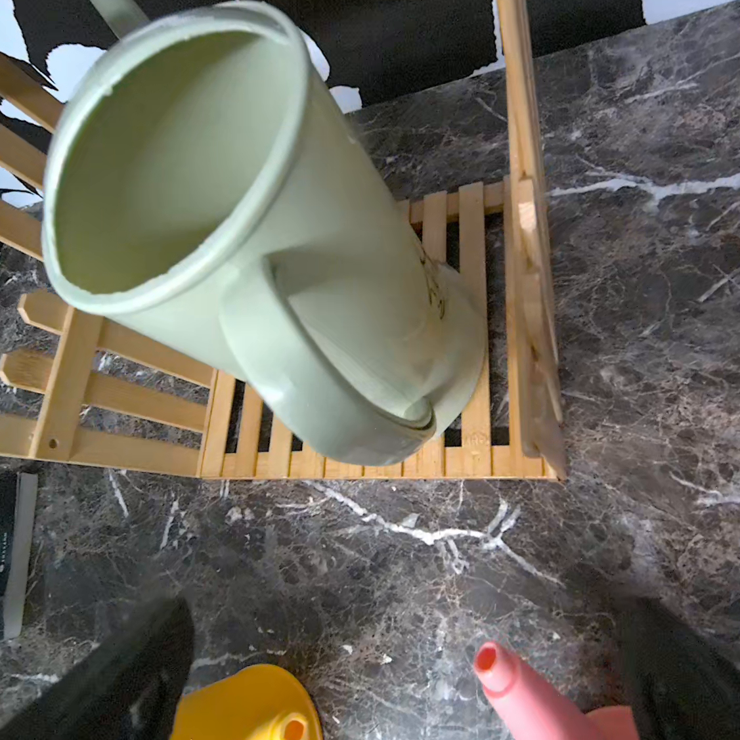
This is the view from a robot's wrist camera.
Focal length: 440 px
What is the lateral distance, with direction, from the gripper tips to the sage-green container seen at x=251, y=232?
left by 4.3 cm

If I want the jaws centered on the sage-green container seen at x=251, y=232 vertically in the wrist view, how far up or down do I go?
up by 6.3 cm

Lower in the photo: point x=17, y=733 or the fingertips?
point x=17, y=733

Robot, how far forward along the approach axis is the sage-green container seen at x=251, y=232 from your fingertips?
6.5 cm

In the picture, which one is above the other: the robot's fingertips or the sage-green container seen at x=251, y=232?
the sage-green container seen at x=251, y=232

